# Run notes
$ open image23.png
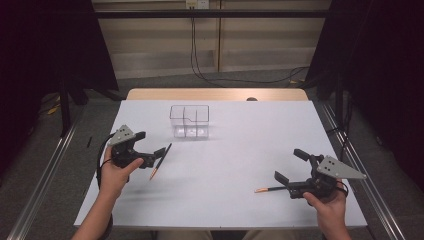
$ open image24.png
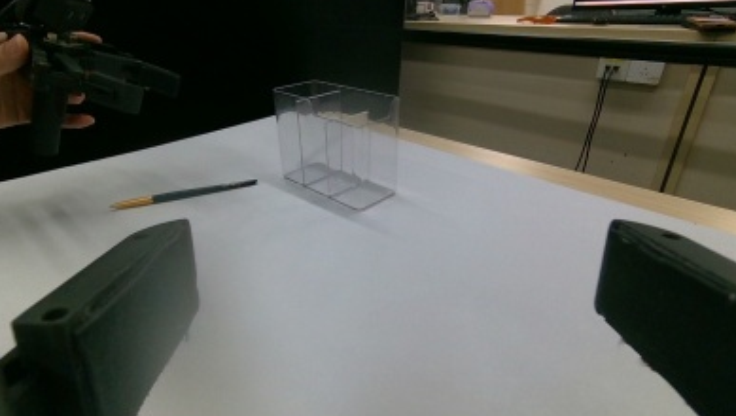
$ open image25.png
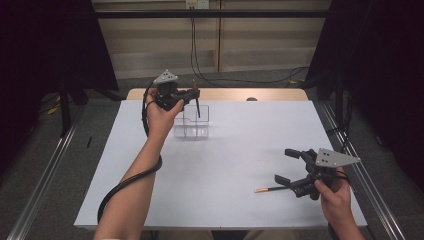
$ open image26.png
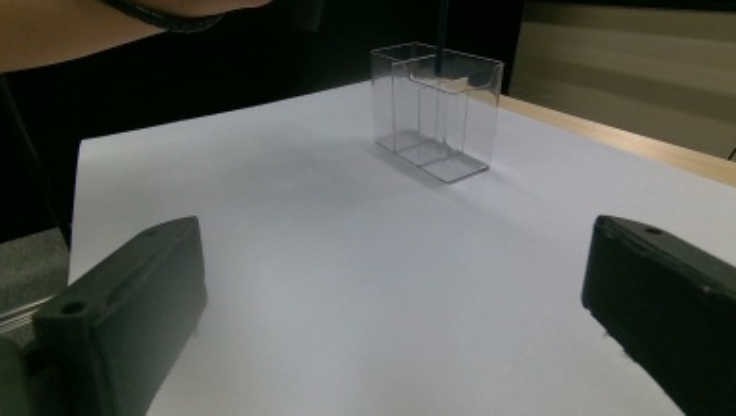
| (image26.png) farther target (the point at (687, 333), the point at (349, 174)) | the point at (349, 174) |
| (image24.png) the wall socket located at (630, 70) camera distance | 1.3 meters |
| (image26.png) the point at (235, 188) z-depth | 0.4 meters |
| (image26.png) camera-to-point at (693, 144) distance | 1.3 meters |
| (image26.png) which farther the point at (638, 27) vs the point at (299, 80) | the point at (638, 27) |
